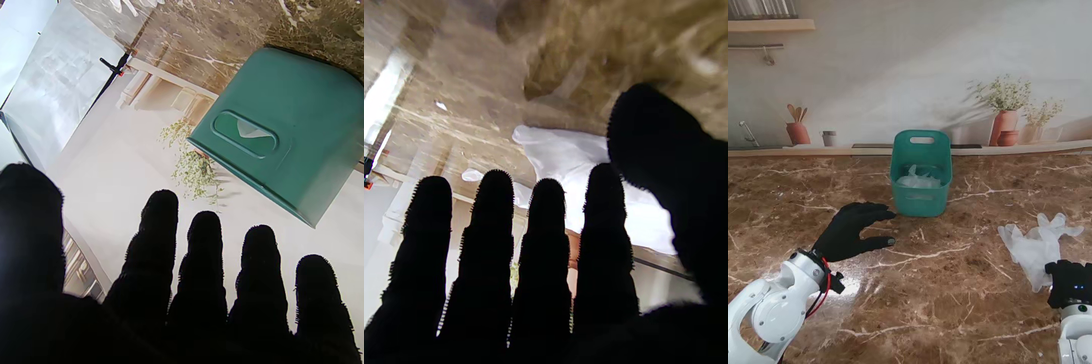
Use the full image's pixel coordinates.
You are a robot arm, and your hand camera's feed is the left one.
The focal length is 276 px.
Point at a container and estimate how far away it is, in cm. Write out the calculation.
Position in the image: (284, 132)
Opposite edges: (249, 185), (331, 66)
Span in the image = √((331 - 249)² + (185 - 66)²) = 145 px
Real span ≈ 14.6 cm
Distance from the camera = focal length × real span / span in the image = 276 × 14.6 / 145 = 27.8 cm
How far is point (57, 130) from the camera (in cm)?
187.8
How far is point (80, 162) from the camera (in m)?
1.12
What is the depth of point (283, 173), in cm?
27.2
